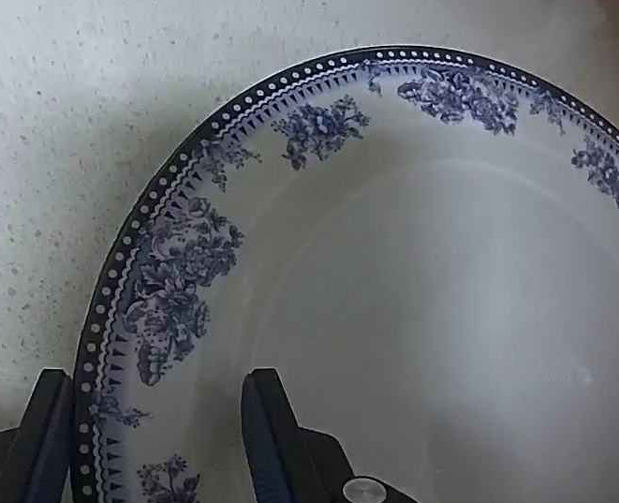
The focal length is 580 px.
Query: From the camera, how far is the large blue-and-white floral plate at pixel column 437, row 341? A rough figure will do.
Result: 14 cm
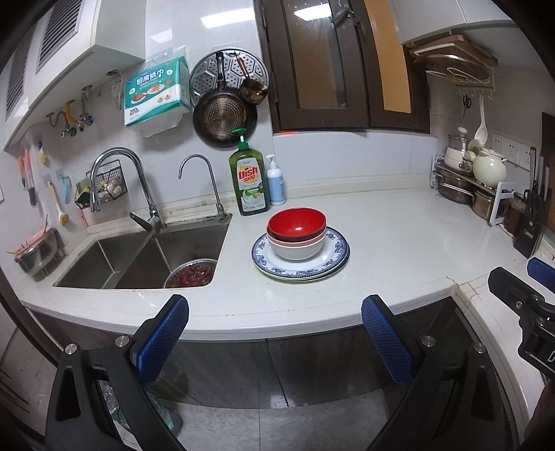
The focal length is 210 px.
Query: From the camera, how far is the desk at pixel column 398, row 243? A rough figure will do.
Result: 47 cm
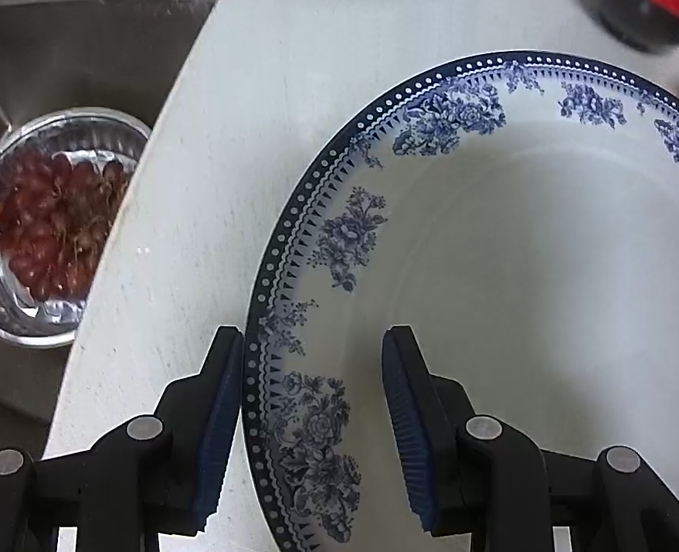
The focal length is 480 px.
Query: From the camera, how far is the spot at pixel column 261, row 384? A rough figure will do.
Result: 11 cm
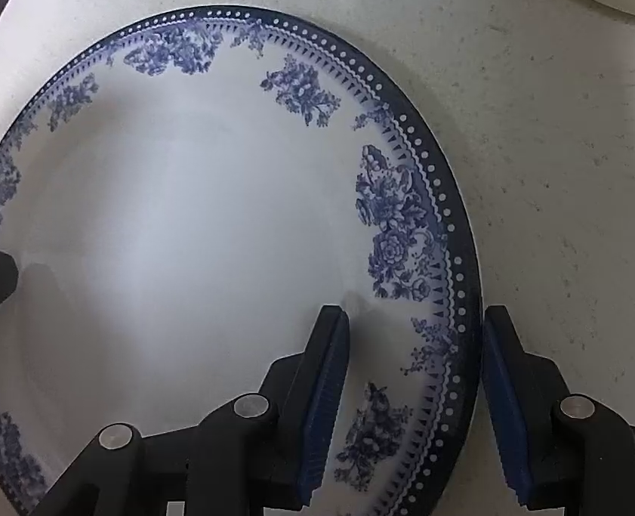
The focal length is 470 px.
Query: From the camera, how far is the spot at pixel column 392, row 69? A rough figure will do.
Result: 14 cm
